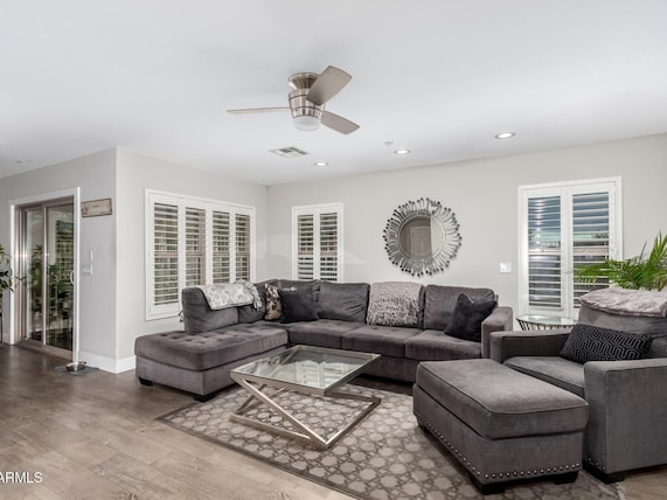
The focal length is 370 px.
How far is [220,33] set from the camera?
6.72ft

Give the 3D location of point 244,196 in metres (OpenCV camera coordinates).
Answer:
(-1.39, -0.83, 5.84)

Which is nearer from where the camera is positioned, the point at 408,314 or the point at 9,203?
the point at 408,314

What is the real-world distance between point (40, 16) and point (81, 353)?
383 cm

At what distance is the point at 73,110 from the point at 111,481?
2.80 metres

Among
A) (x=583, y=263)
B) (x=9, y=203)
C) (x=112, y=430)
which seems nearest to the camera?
(x=112, y=430)

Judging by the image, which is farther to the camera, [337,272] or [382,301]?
[337,272]

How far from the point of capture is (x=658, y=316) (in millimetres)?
2464

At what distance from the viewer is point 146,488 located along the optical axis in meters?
2.07

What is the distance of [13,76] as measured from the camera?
2519 millimetres

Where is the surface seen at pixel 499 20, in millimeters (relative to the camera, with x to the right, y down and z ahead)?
(868, -1201, 1954)

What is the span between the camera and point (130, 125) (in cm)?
343

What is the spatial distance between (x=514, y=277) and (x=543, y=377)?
82.6 inches

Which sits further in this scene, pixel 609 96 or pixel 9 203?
pixel 9 203

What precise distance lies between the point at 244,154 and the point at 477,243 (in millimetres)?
3011

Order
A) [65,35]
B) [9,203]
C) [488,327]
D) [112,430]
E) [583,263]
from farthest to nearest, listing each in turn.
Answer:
[9,203] → [583,263] → [488,327] → [112,430] → [65,35]

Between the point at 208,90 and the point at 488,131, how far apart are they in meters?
2.59

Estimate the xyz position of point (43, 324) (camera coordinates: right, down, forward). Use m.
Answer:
(-3.93, 1.01, 5.07)

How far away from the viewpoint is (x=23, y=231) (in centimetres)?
534

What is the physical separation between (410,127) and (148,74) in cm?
223

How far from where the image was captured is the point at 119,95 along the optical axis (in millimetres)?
2801

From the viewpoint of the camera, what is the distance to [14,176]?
17.6ft

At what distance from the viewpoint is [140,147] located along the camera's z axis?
162 inches
